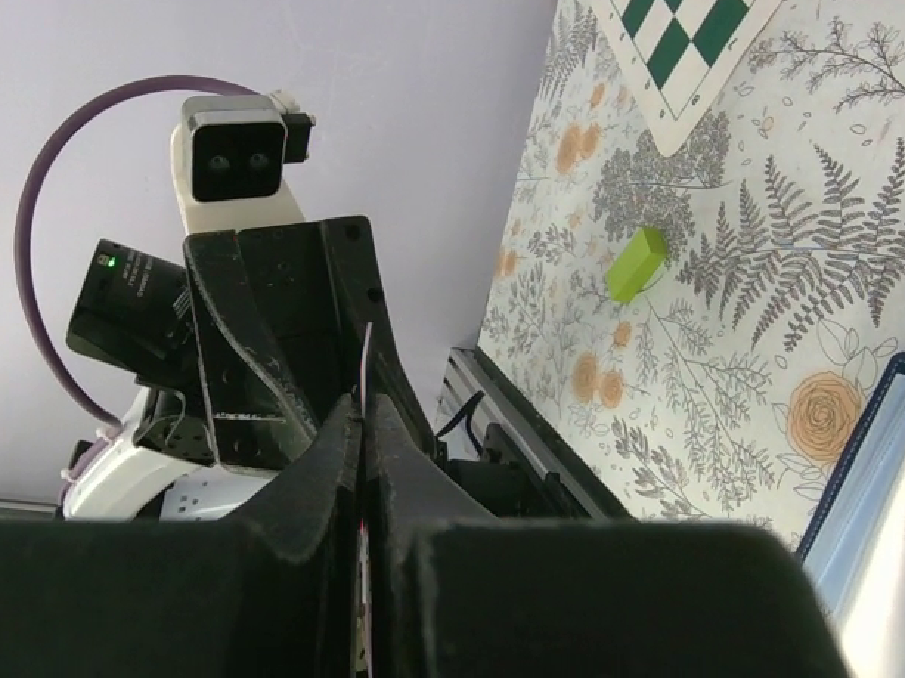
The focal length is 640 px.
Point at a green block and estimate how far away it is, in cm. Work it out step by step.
Location: (642, 256)
Edge pixels: (611, 297), (660, 232)
Size in pixels = √((660 − 611)² + (297 − 232)²) = 81 px
Physical size ≈ 5.3 cm
Depth = focal length × physical size ÷ size in pixels = 640 × 5.3 ÷ 81 = 41.9 cm
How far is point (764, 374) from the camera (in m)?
0.315
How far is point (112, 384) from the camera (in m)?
0.811
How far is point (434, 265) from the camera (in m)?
0.816
